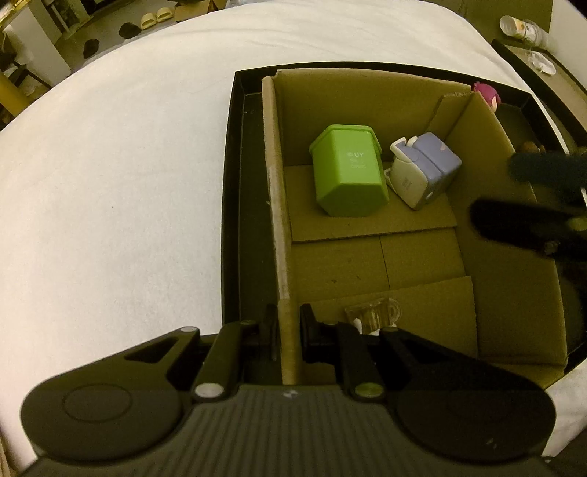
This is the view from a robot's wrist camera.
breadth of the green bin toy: 4.7 centimetres.
